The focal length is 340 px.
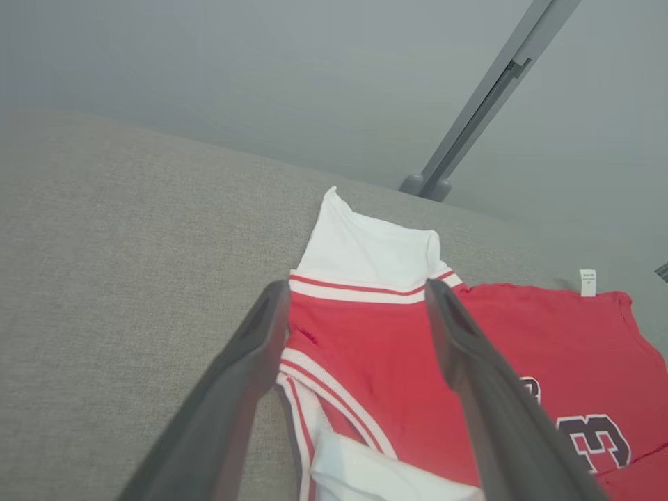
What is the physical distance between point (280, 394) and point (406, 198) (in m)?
0.274

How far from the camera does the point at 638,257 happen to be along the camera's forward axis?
0.969m

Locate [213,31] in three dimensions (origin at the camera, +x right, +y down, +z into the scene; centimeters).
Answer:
(-16.8, -30.6, 48.2)

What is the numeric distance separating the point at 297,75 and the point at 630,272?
61.9 centimetres

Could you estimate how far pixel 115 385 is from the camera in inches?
7.42

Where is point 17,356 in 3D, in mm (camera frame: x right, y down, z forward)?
(-162, 54, 184)

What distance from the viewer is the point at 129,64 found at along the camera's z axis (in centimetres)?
50.6

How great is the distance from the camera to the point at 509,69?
1.857 feet

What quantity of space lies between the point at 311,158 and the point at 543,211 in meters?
0.602

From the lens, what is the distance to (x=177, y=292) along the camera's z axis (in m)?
0.232

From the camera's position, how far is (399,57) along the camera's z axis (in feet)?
1.724

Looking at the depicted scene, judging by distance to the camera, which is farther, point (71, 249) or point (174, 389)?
point (71, 249)

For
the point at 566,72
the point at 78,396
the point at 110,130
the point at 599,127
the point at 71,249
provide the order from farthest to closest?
the point at 599,127
the point at 566,72
the point at 110,130
the point at 71,249
the point at 78,396

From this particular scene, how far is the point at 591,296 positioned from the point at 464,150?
0.408 meters

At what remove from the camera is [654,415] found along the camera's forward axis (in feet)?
0.995

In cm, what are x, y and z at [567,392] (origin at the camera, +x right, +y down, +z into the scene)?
(20.1, 12.3, 28.1)

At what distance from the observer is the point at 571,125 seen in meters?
0.641

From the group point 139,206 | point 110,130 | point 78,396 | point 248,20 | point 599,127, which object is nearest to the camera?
point 78,396

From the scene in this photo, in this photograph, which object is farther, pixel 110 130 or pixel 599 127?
pixel 599 127

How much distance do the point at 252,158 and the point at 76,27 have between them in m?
0.341

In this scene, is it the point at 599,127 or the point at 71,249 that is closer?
the point at 71,249

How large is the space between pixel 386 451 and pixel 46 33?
643 mm

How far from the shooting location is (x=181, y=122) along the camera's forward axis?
0.584m
